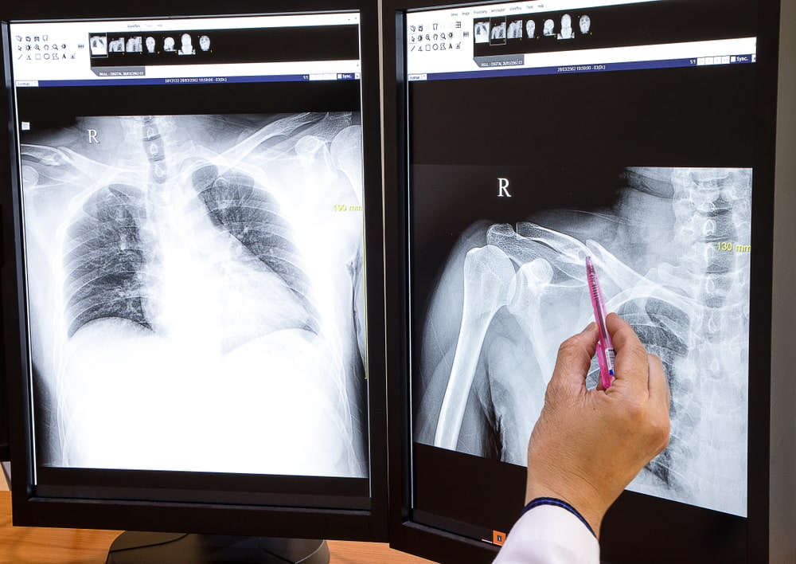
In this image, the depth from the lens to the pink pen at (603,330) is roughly 94 cm.
